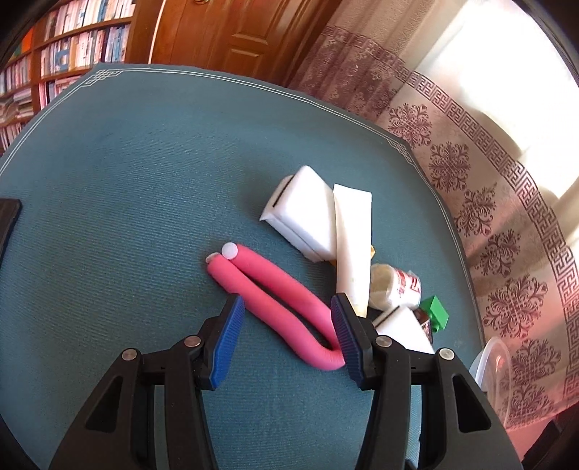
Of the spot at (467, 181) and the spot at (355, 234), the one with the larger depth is the spot at (467, 181).
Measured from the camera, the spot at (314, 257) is 17 cm away.
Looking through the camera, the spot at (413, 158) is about 45 cm away.
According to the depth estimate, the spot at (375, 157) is 34 cm from the camera.
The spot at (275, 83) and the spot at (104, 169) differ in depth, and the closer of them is the spot at (104, 169).
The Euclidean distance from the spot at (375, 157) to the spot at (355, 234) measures 25 cm.
